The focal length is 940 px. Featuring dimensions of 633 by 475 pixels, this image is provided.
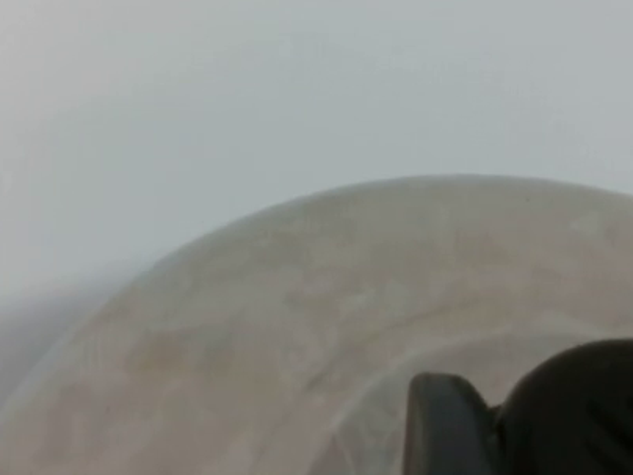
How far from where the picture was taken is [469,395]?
10.5 centimetres

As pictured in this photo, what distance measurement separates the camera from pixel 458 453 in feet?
0.30

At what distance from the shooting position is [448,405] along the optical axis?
102 mm

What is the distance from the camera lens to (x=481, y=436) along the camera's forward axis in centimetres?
9.5
